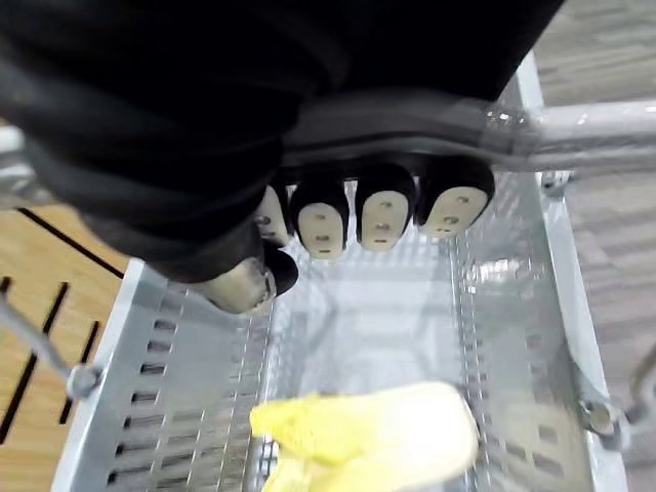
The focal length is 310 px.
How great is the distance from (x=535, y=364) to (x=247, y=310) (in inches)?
5.55

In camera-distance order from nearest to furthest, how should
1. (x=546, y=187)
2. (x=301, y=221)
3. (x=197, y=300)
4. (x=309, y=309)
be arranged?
(x=301, y=221) < (x=546, y=187) < (x=197, y=300) < (x=309, y=309)

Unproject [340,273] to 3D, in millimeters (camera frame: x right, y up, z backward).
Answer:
(25, -18, -369)

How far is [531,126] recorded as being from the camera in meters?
0.071

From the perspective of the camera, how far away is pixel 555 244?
0.138m

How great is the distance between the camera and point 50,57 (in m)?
0.038

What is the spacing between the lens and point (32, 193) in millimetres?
85

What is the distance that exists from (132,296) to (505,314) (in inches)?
9.13

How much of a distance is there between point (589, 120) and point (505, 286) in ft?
0.445

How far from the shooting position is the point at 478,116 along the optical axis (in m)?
0.070

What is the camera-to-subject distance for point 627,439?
111 mm

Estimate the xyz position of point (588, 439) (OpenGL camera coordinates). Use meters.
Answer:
(0.101, -0.068, -0.114)

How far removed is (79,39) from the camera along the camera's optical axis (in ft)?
0.119

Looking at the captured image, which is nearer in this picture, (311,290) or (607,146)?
(607,146)

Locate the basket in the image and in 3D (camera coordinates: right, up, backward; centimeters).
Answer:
(169, 410), at (-10.3, -10.4, -21.2)

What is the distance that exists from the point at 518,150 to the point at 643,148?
0.030 m

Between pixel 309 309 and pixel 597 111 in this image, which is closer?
pixel 597 111

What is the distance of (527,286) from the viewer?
156 mm
